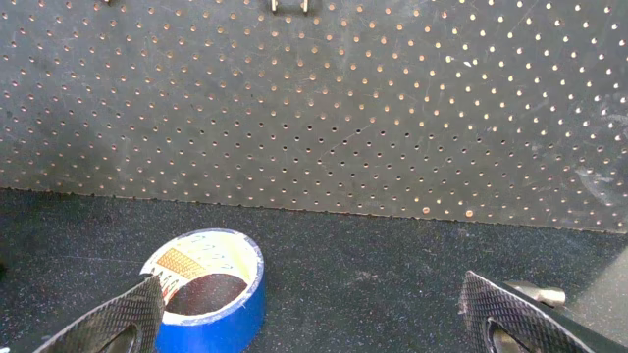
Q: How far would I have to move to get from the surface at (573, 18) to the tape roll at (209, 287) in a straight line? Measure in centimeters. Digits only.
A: 40.6
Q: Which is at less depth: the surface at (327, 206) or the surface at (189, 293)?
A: surface at (189, 293)
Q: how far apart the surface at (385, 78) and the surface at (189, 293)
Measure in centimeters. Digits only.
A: 26.8
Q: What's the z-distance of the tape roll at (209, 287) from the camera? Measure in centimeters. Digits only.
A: 28.1
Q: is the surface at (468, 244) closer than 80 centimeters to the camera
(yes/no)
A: Yes.
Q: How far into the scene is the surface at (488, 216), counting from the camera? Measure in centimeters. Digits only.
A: 38.0
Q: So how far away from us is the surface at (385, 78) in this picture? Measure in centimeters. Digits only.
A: 31.7
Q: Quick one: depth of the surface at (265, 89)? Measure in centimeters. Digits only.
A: 32.6
